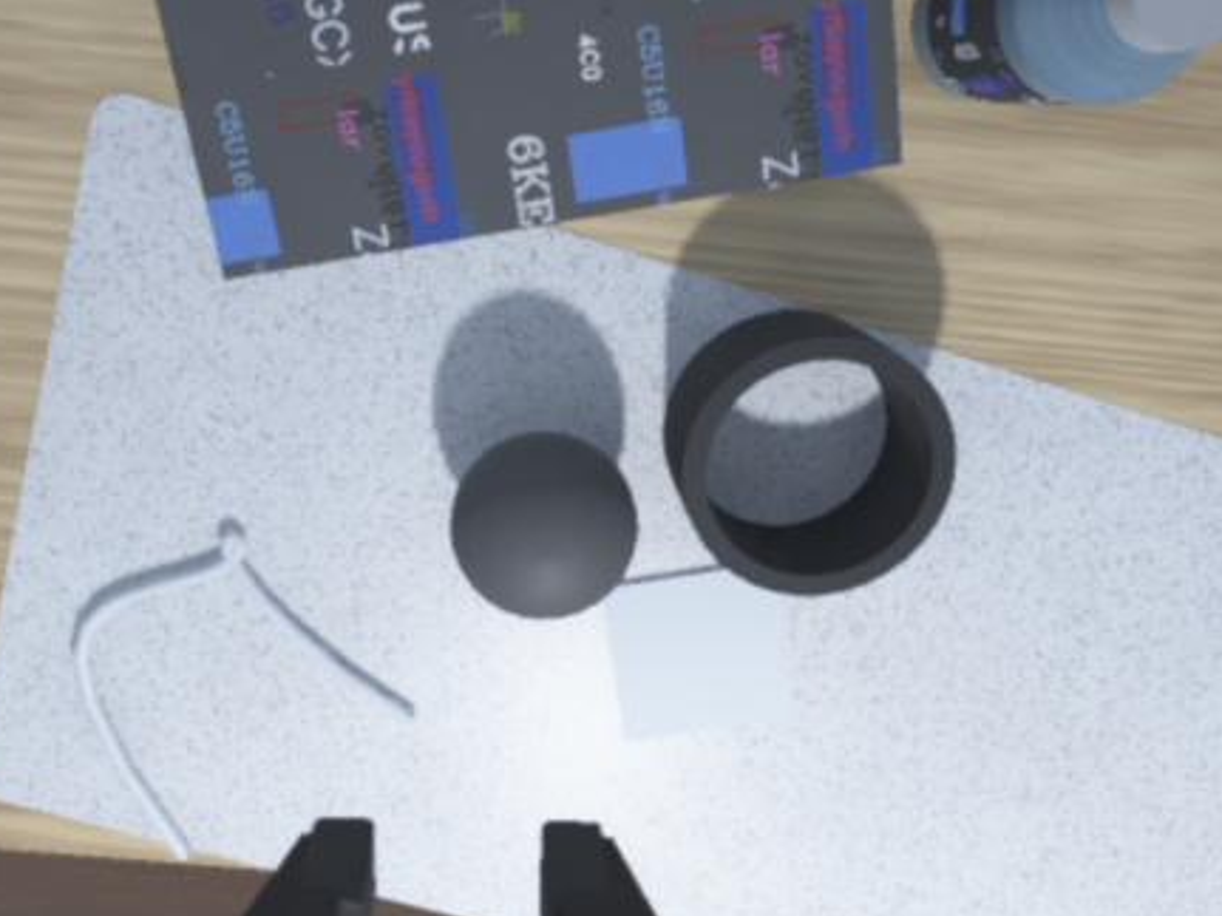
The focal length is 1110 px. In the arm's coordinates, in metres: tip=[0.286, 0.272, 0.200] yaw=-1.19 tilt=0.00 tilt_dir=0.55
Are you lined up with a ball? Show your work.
Ball: pixel (542, 526)
Spot straight below the gripper: (485, 361)
Error right in the image ≈ 0.020 m
Error up in the image ≈ -0.039 m
Image right, in the arm's axes = (cos(yaw), sin(yaw)) = (cos(-1.19), sin(-1.19)) = (0.372, -0.928)
Image up, in the arm's axes = (-sin(yaw), cos(yaw)) = (0.928, 0.372)
Move = error right · image right + error up · image up = 0.020 · (0.372, -0.928) + (-0.039) · (0.928, 0.372) = (-0.029, -0.033) m
Goal = tip + move = (0.286, 0.272) + (-0.029, -0.033) = (0.257, 0.239) m
Length of the move = √((-0.029)² + (-0.033)²) = 0.044 m
Lined up (within 0.02 m)? 0.044 ≥ 0.02, so no
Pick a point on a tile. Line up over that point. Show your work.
Tile: pixel (696, 653)
Spot straight below the gripper: (485, 361)
Error right in the image ≈ 0.086 m
Error up in the image ≈ -0.117 m
Image right, in the arm's axes = (cos(yaw), sin(yaw)) = (cos(-1.19), sin(-1.19)) = (0.372, -0.928)
Image up, in the arm's axes = (-sin(yaw), cos(yaw)) = (0.928, 0.372)
Move = error right · image right + error up · image up = 0.086 · (0.372, -0.928) + (-0.117) · (0.928, 0.372) = (-0.077, -0.123) m
Goal = tip + move = (0.286, 0.272) + (-0.077, -0.123) = (0.209, 0.149) m
Length of the move = √((-0.077)² + (-0.123)²) = 0.145 m
Lined up to begin with (within 0.02 m)? 0.145 ≥ 0.02, so no
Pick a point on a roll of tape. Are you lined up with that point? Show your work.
Roll of tape: pixel (869, 511)
Spot straight below the gripper: (485, 361)
Error right in the image ≈ 0.141 m
Error up in the image ≈ -0.049 m
Image right, in the arm's axes = (cos(yaw), sin(yaw)) = (cos(-1.19), sin(-1.19)) = (0.372, -0.928)
Image up, in the arm's axes = (-sin(yaw), cos(yaw)) = (0.928, 0.372)
Move = error right · image right + error up · image up = 0.141 · (0.372, -0.928) + (-0.049) · (0.928, 0.372) = (0.007, -0.149) m
Goal = tip + move = (0.286, 0.272) + (0.007, -0.149) = (0.293, 0.123) m
Length of the move = √(0.007² + (-0.149)²) = 0.149 m
Lined up (within 0.02 m)? 0.149 ≥ 0.02, so no
